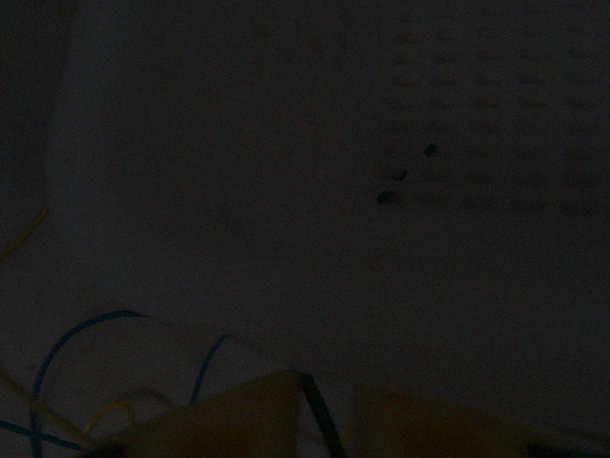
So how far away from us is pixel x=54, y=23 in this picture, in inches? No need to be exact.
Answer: 11in
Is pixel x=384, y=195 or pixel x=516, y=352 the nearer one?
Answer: pixel x=516, y=352
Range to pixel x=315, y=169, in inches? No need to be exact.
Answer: 6in
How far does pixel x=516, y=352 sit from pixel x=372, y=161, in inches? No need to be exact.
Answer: 5in
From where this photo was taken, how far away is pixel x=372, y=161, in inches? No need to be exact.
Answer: 7in
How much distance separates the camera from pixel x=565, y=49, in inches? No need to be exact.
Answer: 7in
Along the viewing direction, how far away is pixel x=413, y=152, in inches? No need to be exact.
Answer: 7in
